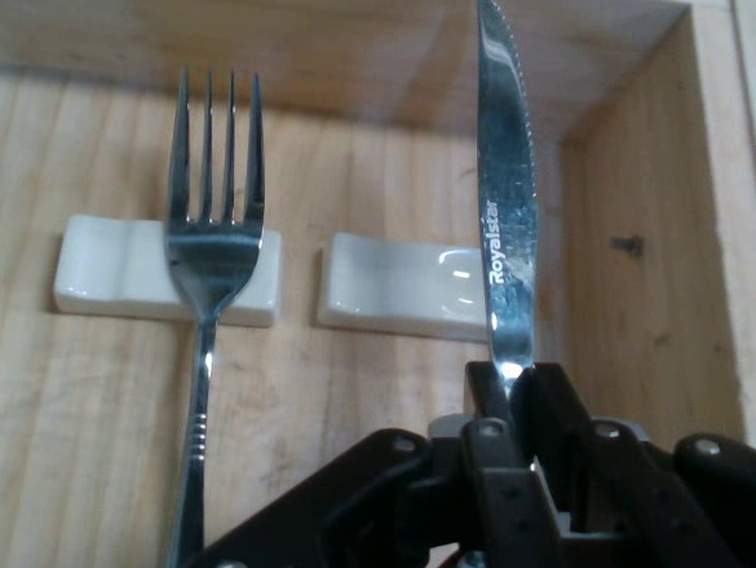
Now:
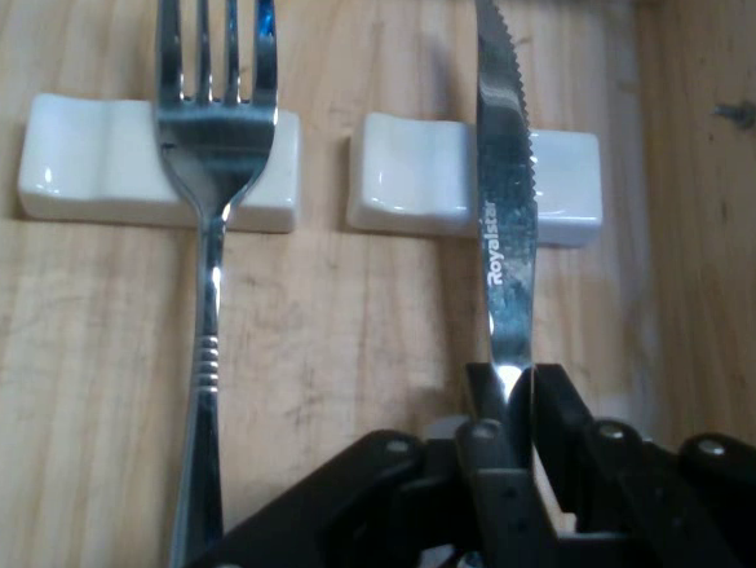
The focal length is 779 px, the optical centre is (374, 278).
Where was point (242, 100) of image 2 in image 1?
[236, 218]
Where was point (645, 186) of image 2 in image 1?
[566, 295]
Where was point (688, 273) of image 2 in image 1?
[595, 369]
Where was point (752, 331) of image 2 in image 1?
[637, 421]
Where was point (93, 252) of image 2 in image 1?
[110, 341]
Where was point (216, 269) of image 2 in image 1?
[209, 355]
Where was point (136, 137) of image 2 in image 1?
[150, 251]
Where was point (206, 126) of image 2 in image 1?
[205, 239]
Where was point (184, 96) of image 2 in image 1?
[189, 215]
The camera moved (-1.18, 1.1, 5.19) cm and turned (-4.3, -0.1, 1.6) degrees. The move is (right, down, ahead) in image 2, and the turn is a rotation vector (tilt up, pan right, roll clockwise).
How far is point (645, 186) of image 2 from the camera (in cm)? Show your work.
Match in image 1: (566, 295)
Lens distortion: small
Without the rotation = (566, 295) rotated by (4.3, 0.1, -1.6) degrees = (567, 231)
Disparity in x = 567 − 645 = -78 px
Pixels from centre = 567 − 374 = 193 px
Depth = (focal length × move right − pixels from centre × move ahead) / disparity = (779 × (-1.18) − 193 × 5.19) / (-78) = (-919.22 − 1001.67) / (-78) = -1920.89 / (-78) = 24.6 cm
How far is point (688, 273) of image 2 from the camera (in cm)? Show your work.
Match in image 1: (595, 369)
Lens distortion: small
Without the rotation = (595, 369) rotated by (4.3, 0.1, -1.6) degrees = (597, 304)
Disparity in x = 597 − 688 = -91 px
Pixels from centre = 597 − 374 = 223 px
Depth = (focal length × move right − pixels from centre × move ahead) / disparity = (779 × (-1.18) − 223 × 5.19) / (-91) = (-919.22 − 1157.37) / (-91) = -2076.59 / (-91) = 22.8 cm
